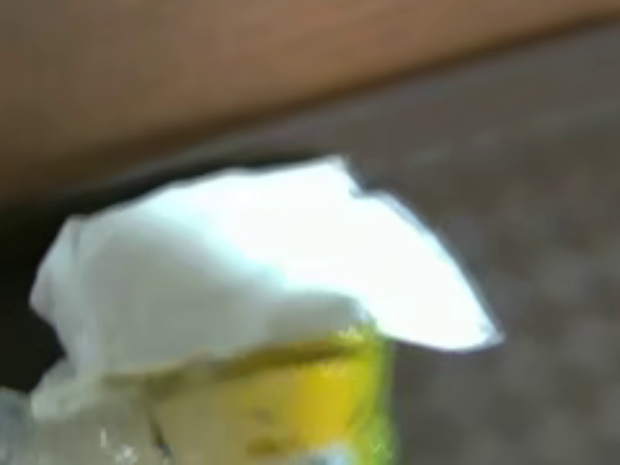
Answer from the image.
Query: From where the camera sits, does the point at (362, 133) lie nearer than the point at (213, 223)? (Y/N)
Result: N
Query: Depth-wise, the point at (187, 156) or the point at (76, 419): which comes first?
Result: the point at (76, 419)
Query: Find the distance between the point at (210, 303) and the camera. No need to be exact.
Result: 173 mm
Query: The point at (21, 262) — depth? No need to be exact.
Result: 191 mm
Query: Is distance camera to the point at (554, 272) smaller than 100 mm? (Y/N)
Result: N
